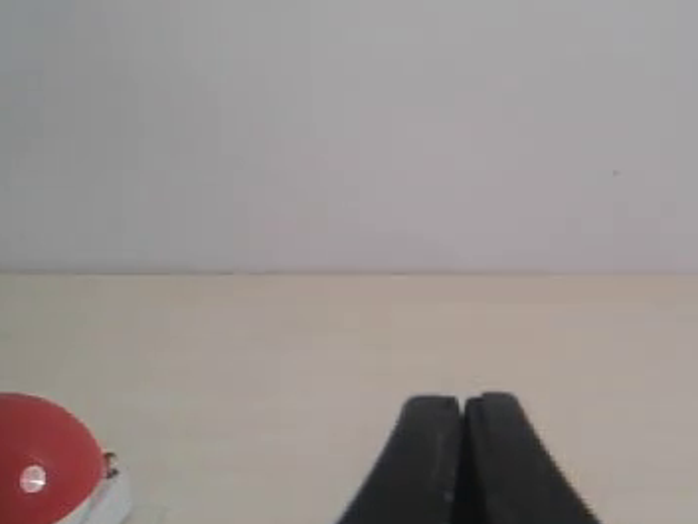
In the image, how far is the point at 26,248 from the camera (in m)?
0.740

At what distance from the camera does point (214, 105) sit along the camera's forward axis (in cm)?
67.5

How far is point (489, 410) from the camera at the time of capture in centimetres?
11.2

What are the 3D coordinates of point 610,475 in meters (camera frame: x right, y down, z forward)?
(0.129, 0.105, 0.480)

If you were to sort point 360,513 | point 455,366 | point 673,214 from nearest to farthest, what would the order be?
point 360,513, point 455,366, point 673,214

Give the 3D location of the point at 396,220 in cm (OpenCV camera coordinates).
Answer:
(3.4, -3.0, 69.7)

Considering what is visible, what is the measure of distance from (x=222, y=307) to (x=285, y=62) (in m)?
0.171

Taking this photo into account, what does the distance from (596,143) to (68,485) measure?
1.325 ft

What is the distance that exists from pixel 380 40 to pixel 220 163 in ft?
0.473

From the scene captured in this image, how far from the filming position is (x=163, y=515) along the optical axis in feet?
1.564

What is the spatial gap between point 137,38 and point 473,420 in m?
0.598

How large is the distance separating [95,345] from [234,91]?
0.614 ft

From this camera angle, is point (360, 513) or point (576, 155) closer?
point (360, 513)

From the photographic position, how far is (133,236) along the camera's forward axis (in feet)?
2.382

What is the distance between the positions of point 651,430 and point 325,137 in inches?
11.72

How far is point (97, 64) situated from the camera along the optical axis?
67.2 cm

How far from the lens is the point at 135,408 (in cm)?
56.4

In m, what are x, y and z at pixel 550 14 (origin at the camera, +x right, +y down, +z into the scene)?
(0.131, -0.162, 0.620)

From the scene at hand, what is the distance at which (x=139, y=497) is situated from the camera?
49.0cm

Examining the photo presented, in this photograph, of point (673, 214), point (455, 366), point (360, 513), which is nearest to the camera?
point (360, 513)

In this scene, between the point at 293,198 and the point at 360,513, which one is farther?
the point at 293,198

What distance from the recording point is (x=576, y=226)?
26.87 inches
